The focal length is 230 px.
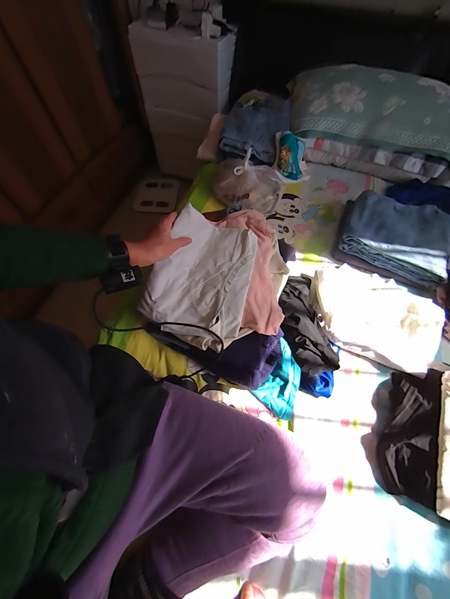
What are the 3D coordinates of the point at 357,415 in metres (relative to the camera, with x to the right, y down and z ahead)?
(0.300, 0.263, 0.528)

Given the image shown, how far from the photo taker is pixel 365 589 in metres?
0.40

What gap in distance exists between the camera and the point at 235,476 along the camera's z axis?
0.37 meters

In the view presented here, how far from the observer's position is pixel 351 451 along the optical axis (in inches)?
19.61

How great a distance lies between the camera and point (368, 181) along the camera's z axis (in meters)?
0.94

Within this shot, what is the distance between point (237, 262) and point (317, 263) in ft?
1.13

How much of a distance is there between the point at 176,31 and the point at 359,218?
1.21 m

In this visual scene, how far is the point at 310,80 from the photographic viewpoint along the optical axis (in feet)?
3.00

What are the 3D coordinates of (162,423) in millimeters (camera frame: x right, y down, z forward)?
(-109, 216, 408)

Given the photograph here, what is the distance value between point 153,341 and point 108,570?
1.266 feet

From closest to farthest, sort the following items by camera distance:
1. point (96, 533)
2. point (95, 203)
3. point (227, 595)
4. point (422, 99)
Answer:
1. point (96, 533)
2. point (227, 595)
3. point (422, 99)
4. point (95, 203)

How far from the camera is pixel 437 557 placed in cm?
41.3

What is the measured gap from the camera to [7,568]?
176mm

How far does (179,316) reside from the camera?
1.737 ft

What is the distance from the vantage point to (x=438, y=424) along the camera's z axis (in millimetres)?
469

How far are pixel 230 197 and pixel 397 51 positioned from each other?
1.08m

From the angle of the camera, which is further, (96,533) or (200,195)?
(200,195)

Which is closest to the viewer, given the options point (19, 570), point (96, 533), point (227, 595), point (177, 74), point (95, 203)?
point (19, 570)

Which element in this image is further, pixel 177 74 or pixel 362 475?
pixel 177 74

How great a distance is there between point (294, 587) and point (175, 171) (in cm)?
201.4

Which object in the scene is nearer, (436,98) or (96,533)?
(96,533)

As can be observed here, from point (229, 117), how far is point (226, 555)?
1.31m

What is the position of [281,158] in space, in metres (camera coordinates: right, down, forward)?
(0.212, -0.531, 0.881)
